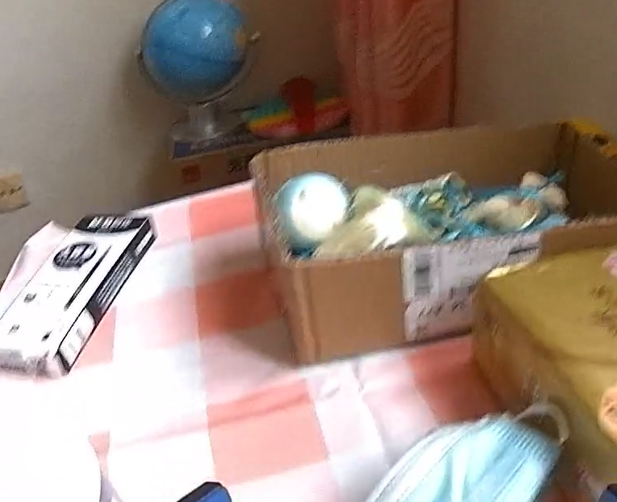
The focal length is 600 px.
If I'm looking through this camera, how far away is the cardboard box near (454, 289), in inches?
12.0 in, roughly.

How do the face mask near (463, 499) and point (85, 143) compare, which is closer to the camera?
the face mask near (463, 499)

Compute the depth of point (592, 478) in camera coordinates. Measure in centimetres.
Looks like 19.9 cm.

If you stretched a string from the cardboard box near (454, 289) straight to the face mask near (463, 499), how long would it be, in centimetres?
Approximately 12.3 cm.

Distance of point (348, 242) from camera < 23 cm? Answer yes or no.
No

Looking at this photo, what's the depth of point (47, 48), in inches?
About 43.9 in.

